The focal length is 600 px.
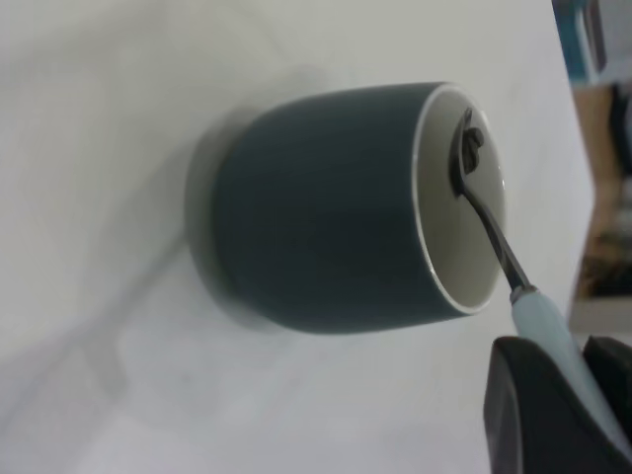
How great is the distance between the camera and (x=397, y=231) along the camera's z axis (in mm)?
193

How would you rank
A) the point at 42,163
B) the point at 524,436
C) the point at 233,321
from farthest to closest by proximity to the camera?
the point at 233,321 > the point at 42,163 > the point at 524,436

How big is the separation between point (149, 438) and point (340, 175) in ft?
0.37

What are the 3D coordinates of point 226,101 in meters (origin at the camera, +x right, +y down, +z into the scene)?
(-0.041, -0.061, 0.257)

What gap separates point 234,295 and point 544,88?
1.693ft

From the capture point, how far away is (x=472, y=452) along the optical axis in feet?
1.37

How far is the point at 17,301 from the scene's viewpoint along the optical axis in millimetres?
180

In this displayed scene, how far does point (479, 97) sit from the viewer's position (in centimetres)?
49.1

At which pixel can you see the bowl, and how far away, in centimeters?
(326, 207), 20.3 centimeters

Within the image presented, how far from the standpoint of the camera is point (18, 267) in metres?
0.18

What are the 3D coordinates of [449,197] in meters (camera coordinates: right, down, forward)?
(0.050, -0.019, 0.239)

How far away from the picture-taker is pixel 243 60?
26.7cm

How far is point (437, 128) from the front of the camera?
8.98 inches

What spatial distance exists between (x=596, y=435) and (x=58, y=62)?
0.608 feet

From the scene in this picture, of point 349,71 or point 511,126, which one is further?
point 511,126

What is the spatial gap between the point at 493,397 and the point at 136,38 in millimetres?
177

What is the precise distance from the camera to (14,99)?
183 millimetres

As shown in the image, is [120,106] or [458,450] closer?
[120,106]
